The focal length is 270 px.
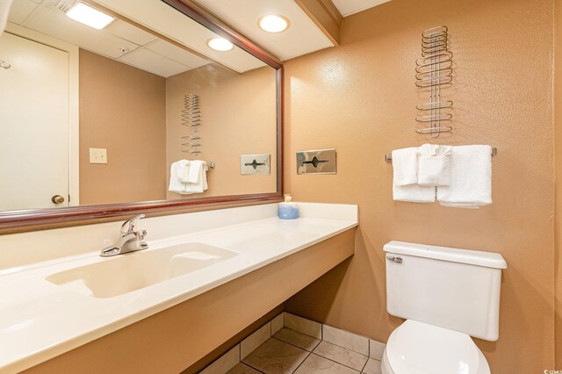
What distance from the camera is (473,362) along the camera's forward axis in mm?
1026

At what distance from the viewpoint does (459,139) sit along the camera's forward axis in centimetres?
137

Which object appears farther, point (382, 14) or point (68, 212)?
point (382, 14)

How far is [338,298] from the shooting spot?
5.86 feet

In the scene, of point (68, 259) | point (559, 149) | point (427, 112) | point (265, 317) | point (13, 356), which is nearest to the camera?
point (13, 356)

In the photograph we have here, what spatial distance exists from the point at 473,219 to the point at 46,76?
6.47 ft

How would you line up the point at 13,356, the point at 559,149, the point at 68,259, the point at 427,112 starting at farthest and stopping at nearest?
the point at 427,112, the point at 559,149, the point at 68,259, the point at 13,356

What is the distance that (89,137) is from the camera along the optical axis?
1135 mm

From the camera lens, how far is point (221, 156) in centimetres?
174

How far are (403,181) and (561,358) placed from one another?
3.16 ft

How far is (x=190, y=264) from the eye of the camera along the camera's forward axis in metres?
1.14

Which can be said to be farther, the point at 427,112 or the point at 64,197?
the point at 427,112

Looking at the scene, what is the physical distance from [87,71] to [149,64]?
0.30 meters

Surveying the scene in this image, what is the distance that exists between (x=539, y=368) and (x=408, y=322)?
584mm

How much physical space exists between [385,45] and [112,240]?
171cm

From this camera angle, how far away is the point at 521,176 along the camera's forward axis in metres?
1.25

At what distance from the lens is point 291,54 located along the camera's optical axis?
6.21 ft

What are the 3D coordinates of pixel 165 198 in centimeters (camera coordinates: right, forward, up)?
(-56, 132, -6)

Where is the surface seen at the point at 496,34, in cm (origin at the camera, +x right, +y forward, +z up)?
(103, 130, 73)

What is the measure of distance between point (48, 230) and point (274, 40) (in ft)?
5.01

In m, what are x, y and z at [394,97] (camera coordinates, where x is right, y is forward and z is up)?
(0.65, 1.54, 0.51)

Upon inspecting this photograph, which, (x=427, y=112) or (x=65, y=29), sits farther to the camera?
(x=427, y=112)

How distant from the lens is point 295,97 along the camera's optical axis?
1932mm
